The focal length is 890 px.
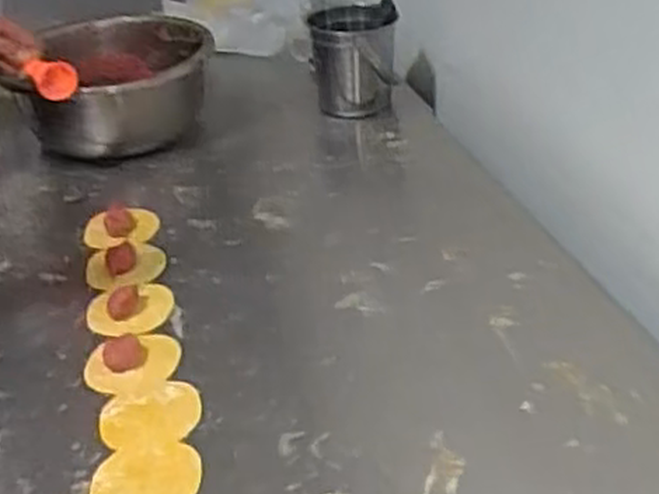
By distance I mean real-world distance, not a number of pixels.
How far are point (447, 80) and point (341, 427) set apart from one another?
0.604 metres

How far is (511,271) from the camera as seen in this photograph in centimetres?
88.0

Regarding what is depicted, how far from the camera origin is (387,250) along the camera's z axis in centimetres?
94.1

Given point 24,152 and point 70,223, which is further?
point 24,152

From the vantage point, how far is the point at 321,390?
780 millimetres

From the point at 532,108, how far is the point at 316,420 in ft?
1.907

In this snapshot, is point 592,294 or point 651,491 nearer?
point 651,491

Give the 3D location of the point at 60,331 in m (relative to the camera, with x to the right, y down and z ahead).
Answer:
(-0.256, 0.080, 0.874)

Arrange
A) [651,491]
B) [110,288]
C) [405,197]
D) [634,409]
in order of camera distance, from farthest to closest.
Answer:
1. [405,197]
2. [110,288]
3. [634,409]
4. [651,491]

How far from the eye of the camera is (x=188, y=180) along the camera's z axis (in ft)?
3.588

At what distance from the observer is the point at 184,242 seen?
97.4cm

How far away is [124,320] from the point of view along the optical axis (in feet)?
2.836

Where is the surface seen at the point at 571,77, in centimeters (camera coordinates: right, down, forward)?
(30.2, -21.1, 108.4)

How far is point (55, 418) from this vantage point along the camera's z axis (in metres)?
0.769

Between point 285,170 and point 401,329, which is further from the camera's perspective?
point 285,170

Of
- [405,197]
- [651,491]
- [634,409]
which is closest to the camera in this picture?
[651,491]

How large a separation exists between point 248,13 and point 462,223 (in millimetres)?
643

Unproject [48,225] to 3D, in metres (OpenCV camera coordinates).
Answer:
(-0.326, -0.026, 1.055)

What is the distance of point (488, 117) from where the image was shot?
1182mm

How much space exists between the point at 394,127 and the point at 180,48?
1.114ft

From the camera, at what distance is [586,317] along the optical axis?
82.0 centimetres

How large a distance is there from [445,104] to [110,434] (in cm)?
65.3

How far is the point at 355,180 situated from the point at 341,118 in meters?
0.166
